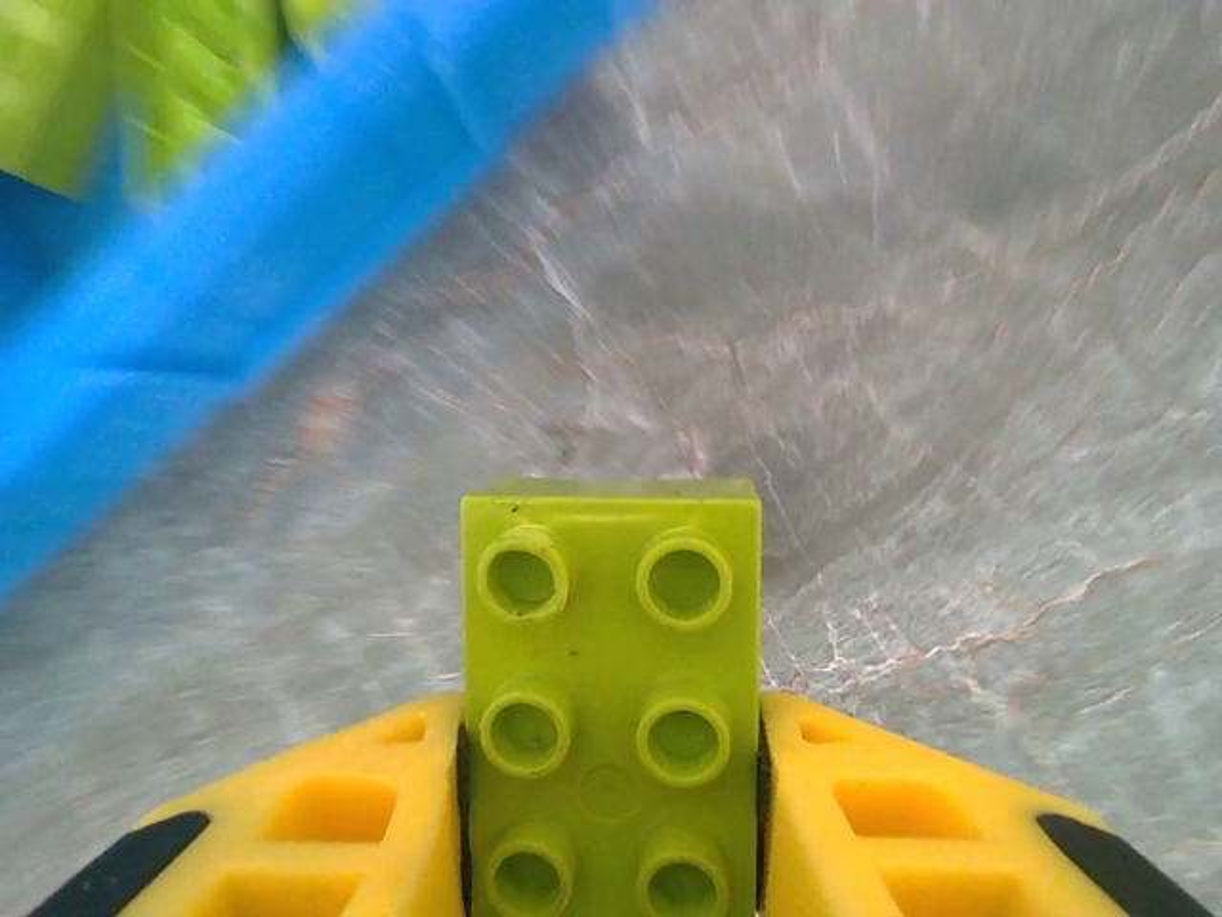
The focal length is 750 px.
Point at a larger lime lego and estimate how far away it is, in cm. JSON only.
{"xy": [608, 593], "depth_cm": 7.8}
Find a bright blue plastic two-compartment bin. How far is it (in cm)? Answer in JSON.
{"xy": [142, 319], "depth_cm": 11.6}
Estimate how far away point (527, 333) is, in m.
0.162
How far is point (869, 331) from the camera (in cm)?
15.0
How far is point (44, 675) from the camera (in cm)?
17.9
